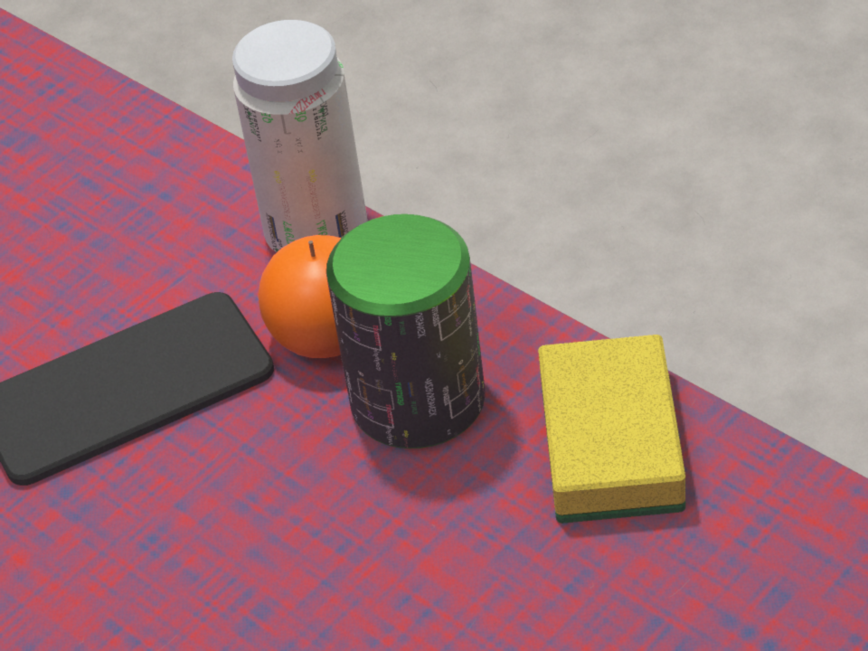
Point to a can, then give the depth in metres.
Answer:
(407,329), 1.070 metres

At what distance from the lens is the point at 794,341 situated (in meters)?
2.039

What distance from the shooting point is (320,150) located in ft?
3.885

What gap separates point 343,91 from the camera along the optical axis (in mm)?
1179

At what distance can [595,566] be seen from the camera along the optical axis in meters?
1.075

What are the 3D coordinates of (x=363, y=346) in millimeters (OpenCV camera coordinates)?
(-36, 11, 1088)

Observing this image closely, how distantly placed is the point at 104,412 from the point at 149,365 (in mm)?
40

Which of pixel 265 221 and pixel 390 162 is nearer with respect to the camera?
pixel 265 221

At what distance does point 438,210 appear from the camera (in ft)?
7.265

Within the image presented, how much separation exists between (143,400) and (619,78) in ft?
4.123

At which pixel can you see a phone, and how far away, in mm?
(127, 386), 1182 mm

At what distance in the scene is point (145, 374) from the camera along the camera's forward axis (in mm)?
1187

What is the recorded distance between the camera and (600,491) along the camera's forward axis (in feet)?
3.536

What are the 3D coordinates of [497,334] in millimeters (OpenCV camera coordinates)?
(36, 5, 1194)

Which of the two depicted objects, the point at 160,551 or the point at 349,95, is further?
the point at 349,95

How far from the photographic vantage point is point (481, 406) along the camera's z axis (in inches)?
45.23

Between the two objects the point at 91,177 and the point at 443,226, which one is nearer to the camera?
the point at 443,226

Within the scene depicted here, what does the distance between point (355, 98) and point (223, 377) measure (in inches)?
47.55

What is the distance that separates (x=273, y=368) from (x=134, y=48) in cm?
133.6
